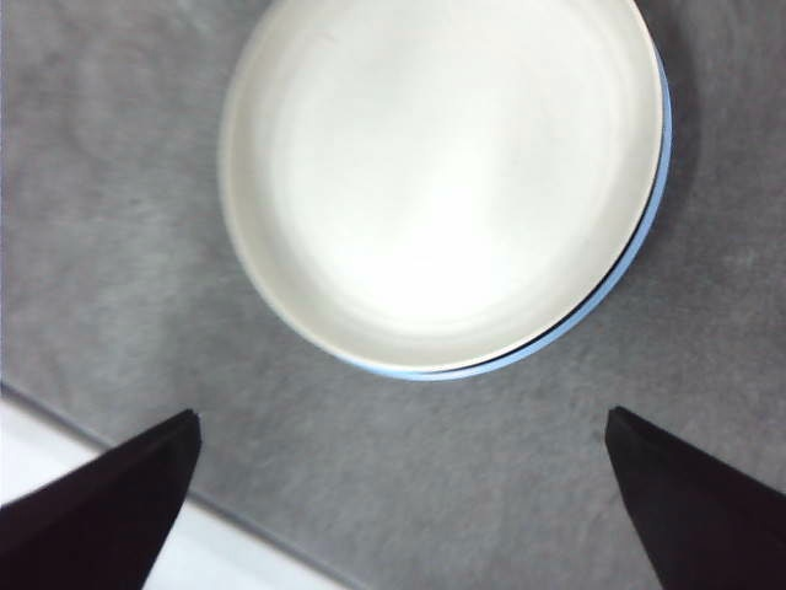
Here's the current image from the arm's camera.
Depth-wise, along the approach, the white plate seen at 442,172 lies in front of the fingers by 6.7 inches.
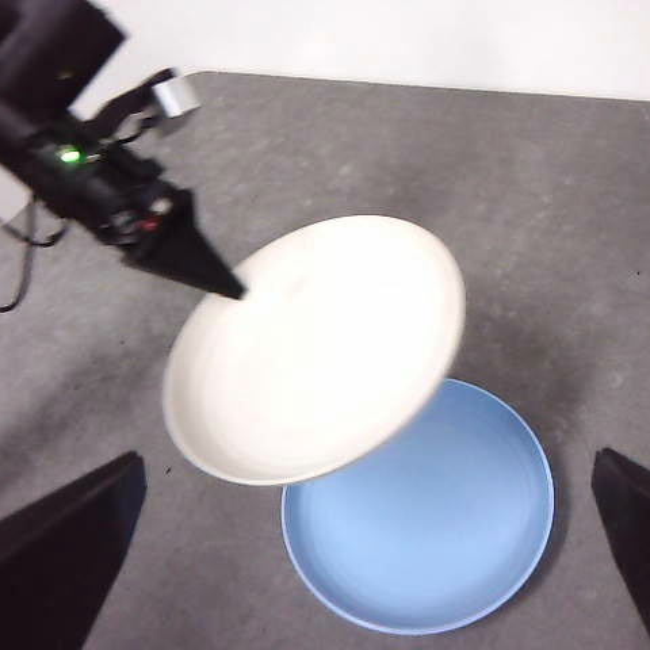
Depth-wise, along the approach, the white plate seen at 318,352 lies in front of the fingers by 9.6 inches.
